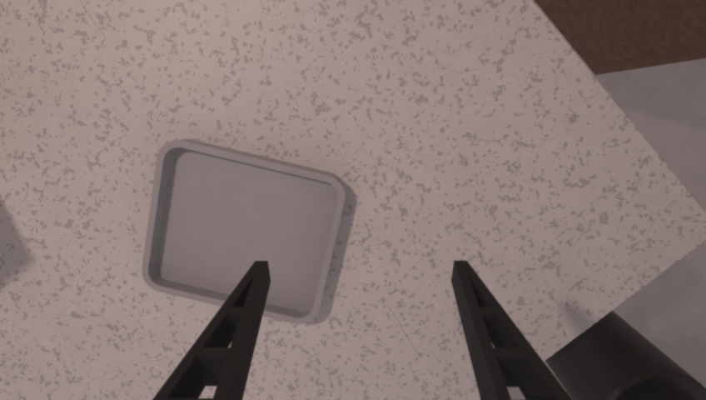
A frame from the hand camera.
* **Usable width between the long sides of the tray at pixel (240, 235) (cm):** 11.1
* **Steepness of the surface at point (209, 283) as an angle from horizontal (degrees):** 0
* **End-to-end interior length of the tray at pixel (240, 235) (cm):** 13.2
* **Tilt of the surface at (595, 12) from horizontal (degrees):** 90
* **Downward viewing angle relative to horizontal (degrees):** 78
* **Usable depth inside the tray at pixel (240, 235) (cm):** 1.2
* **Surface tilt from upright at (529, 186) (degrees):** 90
